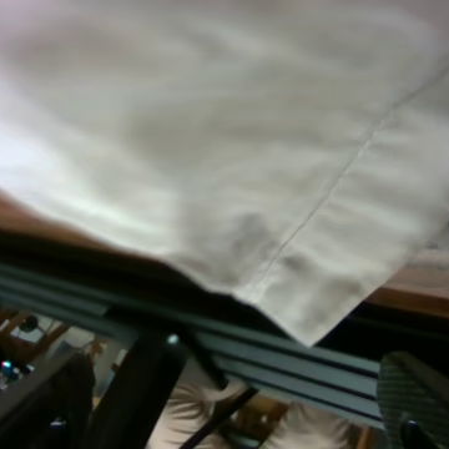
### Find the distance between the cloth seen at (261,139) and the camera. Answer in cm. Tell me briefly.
The range from the camera to the cloth seen at (261,139) is 9.9 centimeters.

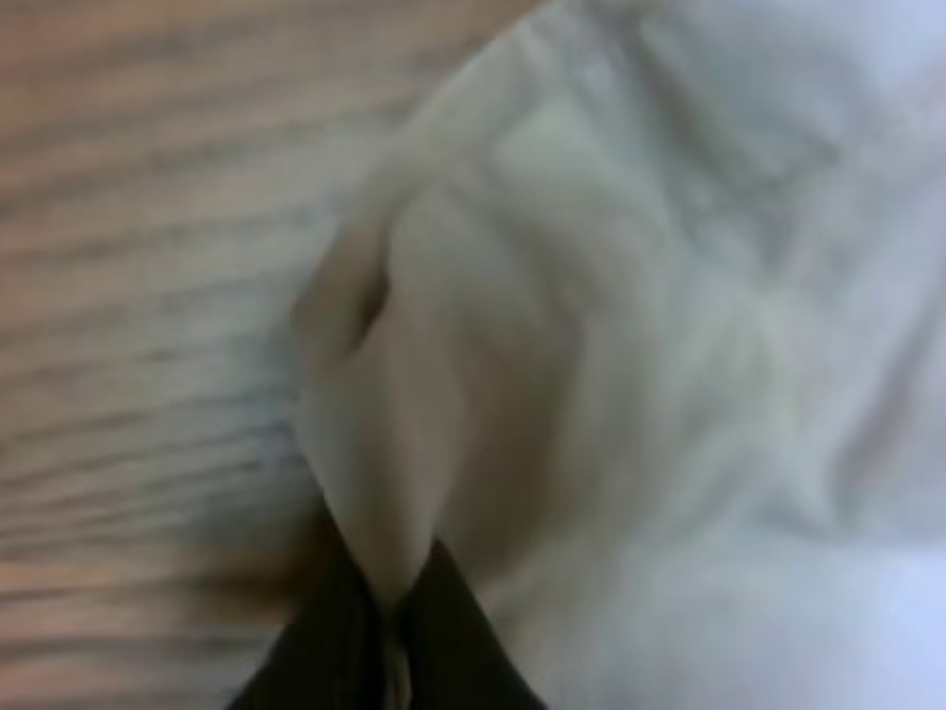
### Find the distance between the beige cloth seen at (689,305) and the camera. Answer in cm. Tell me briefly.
The range from the camera to the beige cloth seen at (689,305) is 10.4 centimeters.

